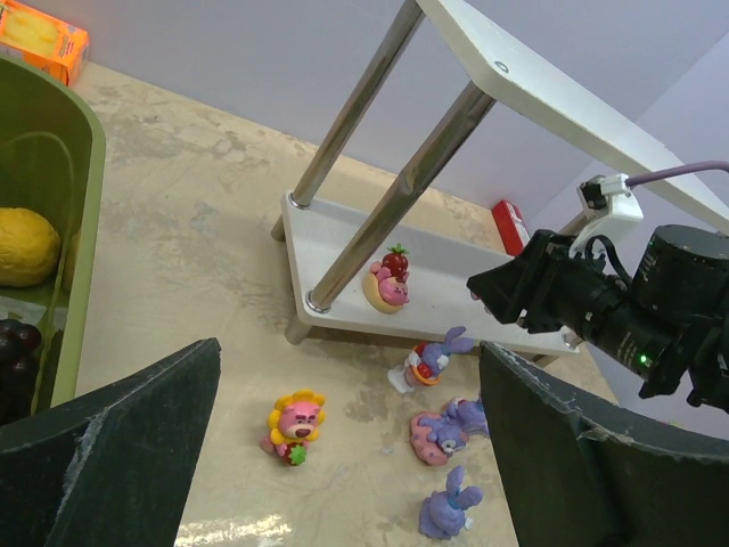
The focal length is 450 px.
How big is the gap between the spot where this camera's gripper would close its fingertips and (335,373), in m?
0.375

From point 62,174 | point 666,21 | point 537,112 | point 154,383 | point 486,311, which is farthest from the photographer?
point 666,21

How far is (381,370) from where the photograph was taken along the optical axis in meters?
0.552

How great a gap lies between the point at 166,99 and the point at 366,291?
17.22 inches

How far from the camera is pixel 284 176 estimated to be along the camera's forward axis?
0.701 m

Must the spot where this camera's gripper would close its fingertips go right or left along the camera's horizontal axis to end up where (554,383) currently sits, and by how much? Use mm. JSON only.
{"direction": "right", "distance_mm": 50}

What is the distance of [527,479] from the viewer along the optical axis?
4.02 inches

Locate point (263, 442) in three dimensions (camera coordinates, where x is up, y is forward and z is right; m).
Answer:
(-0.152, 0.406, -0.099)

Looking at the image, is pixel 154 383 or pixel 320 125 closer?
pixel 154 383

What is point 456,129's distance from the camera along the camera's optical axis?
0.329 metres

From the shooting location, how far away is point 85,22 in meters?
0.592

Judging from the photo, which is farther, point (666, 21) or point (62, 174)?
point (666, 21)

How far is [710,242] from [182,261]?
488 millimetres

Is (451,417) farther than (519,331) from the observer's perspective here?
No

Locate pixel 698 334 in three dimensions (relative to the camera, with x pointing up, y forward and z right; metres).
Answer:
(-0.043, 0.328, 0.244)

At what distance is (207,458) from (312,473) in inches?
3.93

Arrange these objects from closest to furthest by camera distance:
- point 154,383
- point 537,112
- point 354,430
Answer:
point 154,383 < point 537,112 < point 354,430

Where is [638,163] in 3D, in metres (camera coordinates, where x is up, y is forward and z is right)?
(0.099, 0.384, 0.233)

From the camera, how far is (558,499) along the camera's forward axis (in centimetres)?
8.6

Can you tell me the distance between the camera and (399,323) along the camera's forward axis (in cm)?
52.6

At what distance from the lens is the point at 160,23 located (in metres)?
0.612

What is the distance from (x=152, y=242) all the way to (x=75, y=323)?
286 mm

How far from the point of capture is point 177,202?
1.791 feet

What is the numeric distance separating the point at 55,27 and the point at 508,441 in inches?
28.53

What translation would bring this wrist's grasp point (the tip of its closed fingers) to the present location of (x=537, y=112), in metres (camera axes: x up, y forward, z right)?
(0.143, 0.169, 0.127)

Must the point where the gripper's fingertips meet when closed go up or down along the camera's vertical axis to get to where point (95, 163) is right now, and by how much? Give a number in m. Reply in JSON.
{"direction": "up", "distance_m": 0.100}

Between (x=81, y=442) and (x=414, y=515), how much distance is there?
17.40 inches
